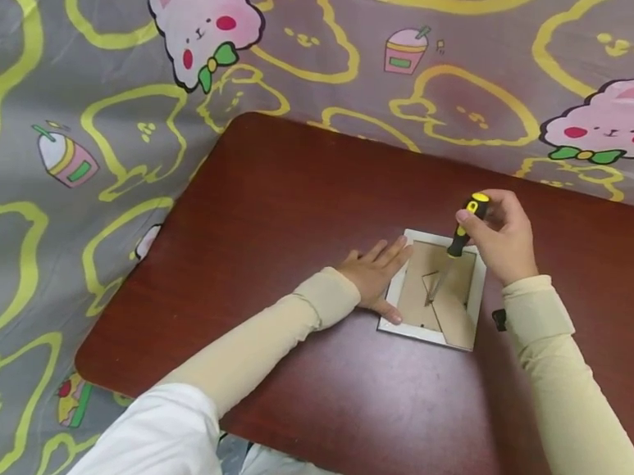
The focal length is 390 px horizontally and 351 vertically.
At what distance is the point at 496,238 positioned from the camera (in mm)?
423

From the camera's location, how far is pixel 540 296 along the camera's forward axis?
1.280 ft

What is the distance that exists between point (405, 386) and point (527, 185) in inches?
17.74

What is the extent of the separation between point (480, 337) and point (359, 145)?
46.0cm

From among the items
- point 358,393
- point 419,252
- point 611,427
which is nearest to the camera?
point 611,427

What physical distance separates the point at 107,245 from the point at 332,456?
17.96 inches

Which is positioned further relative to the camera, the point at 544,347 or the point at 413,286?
the point at 413,286

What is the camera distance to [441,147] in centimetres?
68.5

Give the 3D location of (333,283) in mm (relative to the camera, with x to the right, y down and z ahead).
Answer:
(22, 66, 501)

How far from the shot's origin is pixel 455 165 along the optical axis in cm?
72.8

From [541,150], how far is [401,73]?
0.856ft

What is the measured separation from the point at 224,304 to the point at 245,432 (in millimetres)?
210

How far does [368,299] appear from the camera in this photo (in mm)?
536

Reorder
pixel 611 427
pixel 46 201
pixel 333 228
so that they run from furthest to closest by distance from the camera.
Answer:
pixel 333 228
pixel 46 201
pixel 611 427

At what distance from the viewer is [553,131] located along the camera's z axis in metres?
0.534

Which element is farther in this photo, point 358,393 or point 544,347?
point 358,393

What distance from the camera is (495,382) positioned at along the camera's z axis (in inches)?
21.41

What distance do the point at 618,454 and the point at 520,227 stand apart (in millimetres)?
260

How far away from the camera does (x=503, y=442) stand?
0.533 metres

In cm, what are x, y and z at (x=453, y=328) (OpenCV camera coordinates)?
(20.3, 15.1, 55.1)

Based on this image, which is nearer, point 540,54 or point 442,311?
point 540,54

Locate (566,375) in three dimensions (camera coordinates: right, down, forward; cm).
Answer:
(25.4, 15.6, 36.4)

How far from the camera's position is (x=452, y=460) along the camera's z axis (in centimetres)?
50.2
